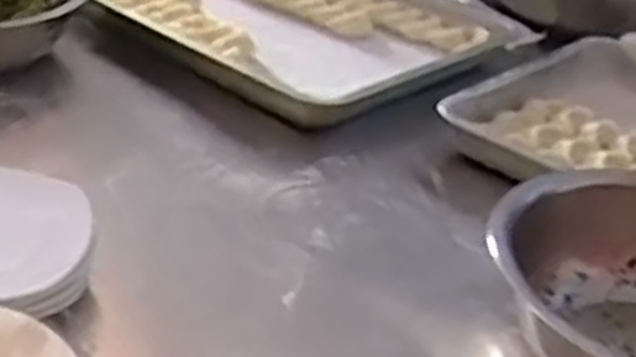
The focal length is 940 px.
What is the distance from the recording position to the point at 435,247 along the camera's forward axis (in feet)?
2.801

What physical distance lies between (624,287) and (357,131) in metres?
0.314

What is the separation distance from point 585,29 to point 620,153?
39.0cm

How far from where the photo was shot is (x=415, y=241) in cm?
85.5

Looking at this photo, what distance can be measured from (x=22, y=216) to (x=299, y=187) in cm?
29.5

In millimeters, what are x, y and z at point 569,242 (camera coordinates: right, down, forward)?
(203, 54, 811)

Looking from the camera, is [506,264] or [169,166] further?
[169,166]

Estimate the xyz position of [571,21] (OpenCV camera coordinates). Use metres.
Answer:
(0.335, -0.210, 1.354)

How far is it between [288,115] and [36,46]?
11.30 inches

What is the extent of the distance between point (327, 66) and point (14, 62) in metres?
0.380

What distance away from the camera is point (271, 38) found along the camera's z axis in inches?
47.51

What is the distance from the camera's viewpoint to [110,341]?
0.685 meters

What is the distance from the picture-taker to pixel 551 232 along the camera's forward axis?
31.64 inches

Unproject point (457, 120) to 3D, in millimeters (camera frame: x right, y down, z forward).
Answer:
(137, -57, 984)

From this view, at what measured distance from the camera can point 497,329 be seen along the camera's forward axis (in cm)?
77.9

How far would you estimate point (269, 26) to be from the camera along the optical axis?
1.234 m

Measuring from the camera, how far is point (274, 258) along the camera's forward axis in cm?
77.9

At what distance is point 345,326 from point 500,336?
139 mm

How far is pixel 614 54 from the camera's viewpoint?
124.2 centimetres
